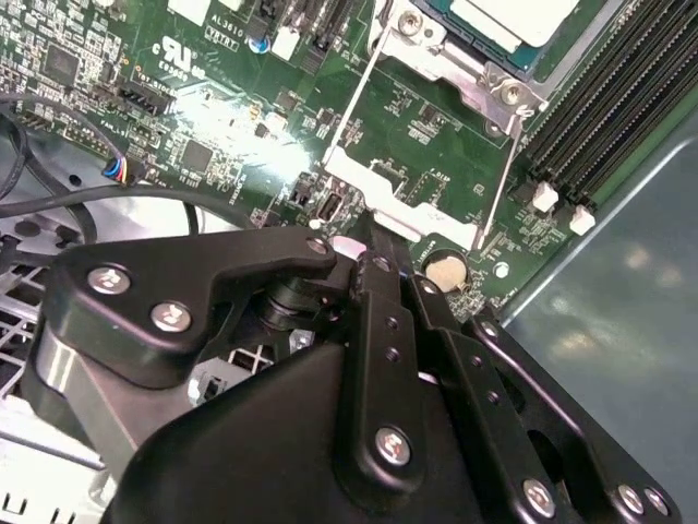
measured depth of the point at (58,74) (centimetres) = 16.7
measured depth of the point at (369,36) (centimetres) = 15.9
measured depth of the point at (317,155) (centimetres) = 18.1
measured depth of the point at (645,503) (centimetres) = 8.2
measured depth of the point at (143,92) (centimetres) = 17.1
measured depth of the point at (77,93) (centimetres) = 17.1
